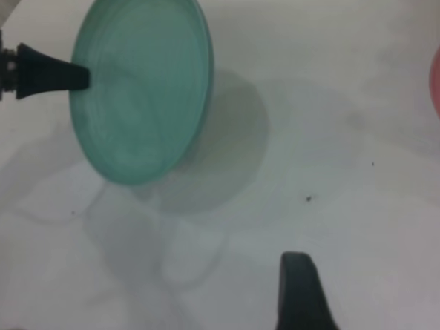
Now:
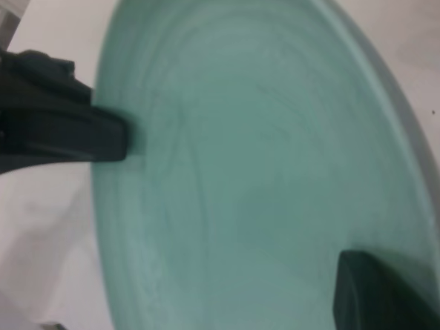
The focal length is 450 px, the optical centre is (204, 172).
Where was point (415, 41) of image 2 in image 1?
[357, 111]
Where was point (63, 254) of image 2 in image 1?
[31, 265]
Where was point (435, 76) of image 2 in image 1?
[371, 138]
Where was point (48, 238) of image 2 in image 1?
[14, 250]
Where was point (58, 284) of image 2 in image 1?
[25, 293]
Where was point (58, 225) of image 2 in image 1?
[26, 238]
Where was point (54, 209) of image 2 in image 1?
[22, 223]
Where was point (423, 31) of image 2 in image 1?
[363, 105]
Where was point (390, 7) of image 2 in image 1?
[340, 84]
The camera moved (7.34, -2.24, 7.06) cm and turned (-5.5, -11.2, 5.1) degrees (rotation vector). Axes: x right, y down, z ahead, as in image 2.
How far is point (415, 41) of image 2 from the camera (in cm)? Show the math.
In image 1: (357, 111)
Lens distortion: small
With the camera's turn undone = (357, 111) rotated by (5.5, 11.2, -5.1) degrees = (459, 39)
Disparity in x = 459 − 415 = 44 px
Pixels from centre = 459 − 204 = 255 px
Depth = (focal length × move right − pixels from centre × move ahead) ÷ disparity = (450 × 7.34 − 255 × 7.06) ÷ 44 = (3303 − 1800.3) ÷ 44 = 1502.7 ÷ 44 = 34.2 cm
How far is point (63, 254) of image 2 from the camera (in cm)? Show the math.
In image 1: (31, 265)
Lens distortion: small
With the camera's turn undone = (31, 265) rotated by (5.5, 11.2, -5.1) degrees = (134, 227)
Disparity in x = 134 − 63 = 71 px
Pixels from centre = 134 − 204 = -70 px
Depth = (focal length × move right − pixels from centre × move ahead) ÷ disparity = (450 × 7.34 − (-70) × 7.06) ÷ 71 = (3303 − (-494.2)) ÷ 71 = 3797.2 ÷ 71 = 53.5 cm
